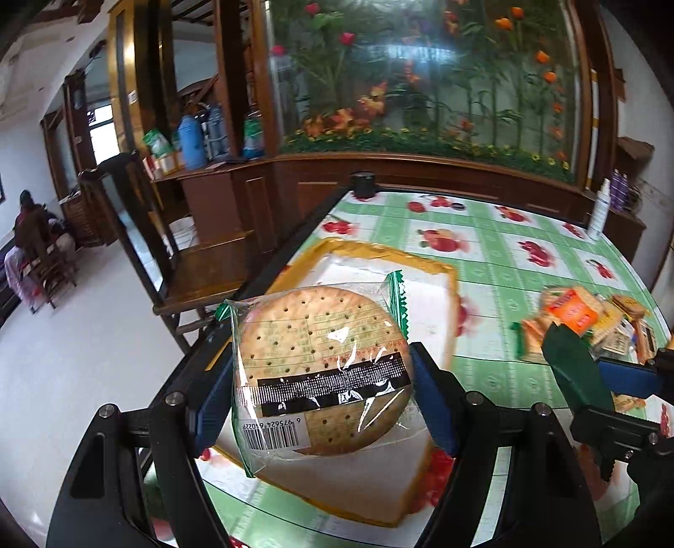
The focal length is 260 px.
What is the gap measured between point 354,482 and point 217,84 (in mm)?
1710

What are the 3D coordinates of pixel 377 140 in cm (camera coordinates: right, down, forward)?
(27.3, -69.3, 117.6)

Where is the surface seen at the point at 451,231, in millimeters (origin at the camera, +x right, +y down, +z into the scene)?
(245, -87, 452)

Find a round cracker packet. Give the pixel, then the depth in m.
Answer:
(320,358), 0.097 m

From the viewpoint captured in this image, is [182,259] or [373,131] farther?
[373,131]

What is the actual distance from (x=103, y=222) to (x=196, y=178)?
2.41 metres

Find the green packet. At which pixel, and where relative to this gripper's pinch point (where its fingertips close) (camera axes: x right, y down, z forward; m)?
(532, 342), offset (0.225, 0.036, 0.076)

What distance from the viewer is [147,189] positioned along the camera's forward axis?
0.83m

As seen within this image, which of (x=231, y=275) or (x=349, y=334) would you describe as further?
(x=231, y=275)

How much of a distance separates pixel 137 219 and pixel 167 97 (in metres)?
1.49

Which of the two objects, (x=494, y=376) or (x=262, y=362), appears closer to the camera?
(x=262, y=362)

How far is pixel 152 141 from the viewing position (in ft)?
4.38

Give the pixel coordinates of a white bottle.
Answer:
(600, 211)

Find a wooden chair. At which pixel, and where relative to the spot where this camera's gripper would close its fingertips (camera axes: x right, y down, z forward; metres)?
[190,261], offset (-0.559, -0.096, 0.855)

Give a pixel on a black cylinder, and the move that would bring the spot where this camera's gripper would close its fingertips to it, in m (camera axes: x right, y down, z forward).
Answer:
(365, 184), offset (0.099, -0.257, 0.462)

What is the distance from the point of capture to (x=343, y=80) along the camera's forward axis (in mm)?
1028

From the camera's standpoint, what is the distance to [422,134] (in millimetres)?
1102

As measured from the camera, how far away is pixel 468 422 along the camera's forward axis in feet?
0.21

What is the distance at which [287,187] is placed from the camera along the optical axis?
140.7 cm

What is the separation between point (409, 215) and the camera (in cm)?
51.6

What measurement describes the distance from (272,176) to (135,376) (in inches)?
53.30

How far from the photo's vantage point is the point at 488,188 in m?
1.07

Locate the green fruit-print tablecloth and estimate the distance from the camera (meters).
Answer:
(506, 261), 0.359 meters
